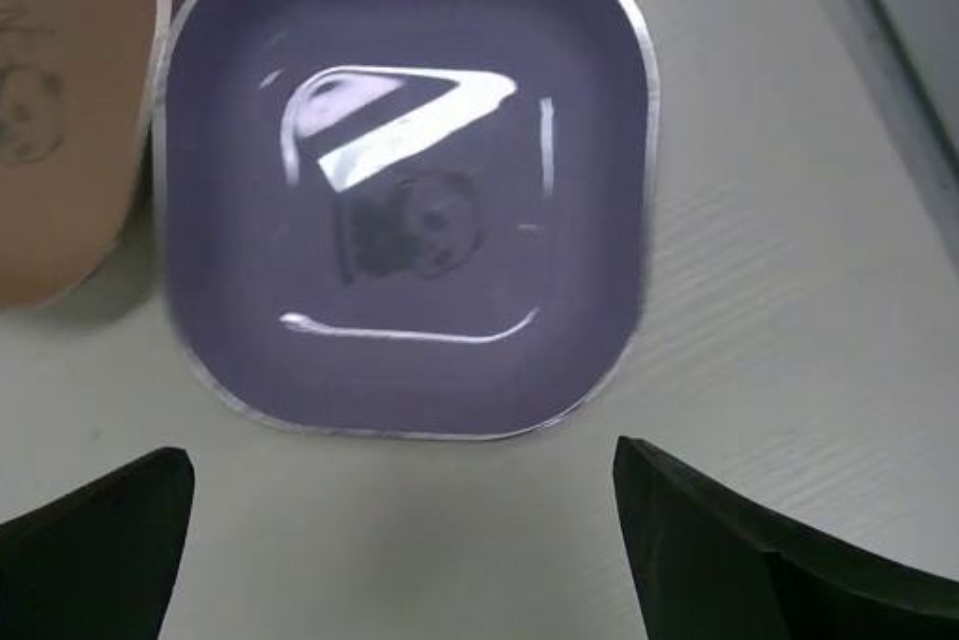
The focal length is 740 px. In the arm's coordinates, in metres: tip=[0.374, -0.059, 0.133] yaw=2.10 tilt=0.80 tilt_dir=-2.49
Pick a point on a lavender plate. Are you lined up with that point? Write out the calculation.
Lavender plate: at (406, 130)
Going straight down, the gripper lands at: (449, 402)
Gap right in the image: about -0.014 m
Gap up in the image: about 0.087 m
Image right, in the arm's axes = (cos(yaw), sin(yaw)) = (cos(2.10), sin(2.10)) = (-0.505, 0.863)
Image up, in the arm's axes = (-sin(yaw), cos(yaw)) = (-0.863, -0.505)
Move = gap right * image right + gap up * image up = -0.014 * (-0.505, 0.863) + 0.087 * (-0.863, -0.505) = (-0.068, -0.056) m
Target = tip + move = (0.374, -0.059) + (-0.068, -0.056) = (0.306, -0.115) m
Length of the move = sqrt((-0.068)^2 + (-0.056)^2) = 0.088 m
Lined up (within 0.02 m)? 0.088 >= 0.02, so no
